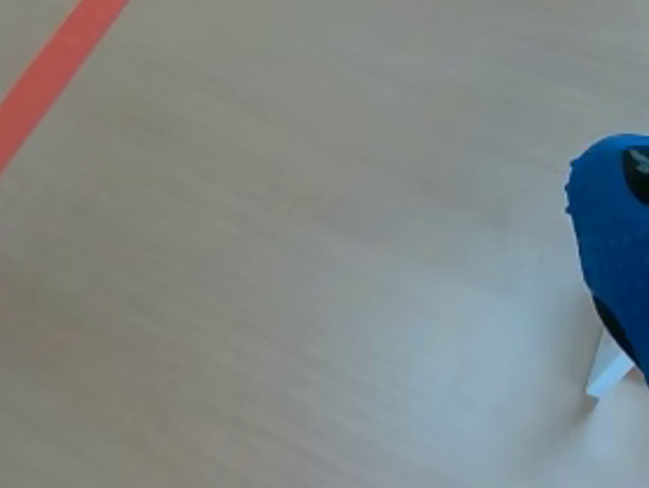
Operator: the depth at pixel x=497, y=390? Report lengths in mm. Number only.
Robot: 330
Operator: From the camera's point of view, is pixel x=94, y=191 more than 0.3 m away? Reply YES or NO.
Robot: YES.
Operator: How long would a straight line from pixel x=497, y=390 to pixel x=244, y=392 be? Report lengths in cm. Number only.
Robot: 9
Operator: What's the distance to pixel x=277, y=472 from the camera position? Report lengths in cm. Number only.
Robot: 32
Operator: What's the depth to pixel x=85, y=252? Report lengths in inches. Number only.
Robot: 14
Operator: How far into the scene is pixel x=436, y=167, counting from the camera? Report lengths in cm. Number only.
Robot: 37
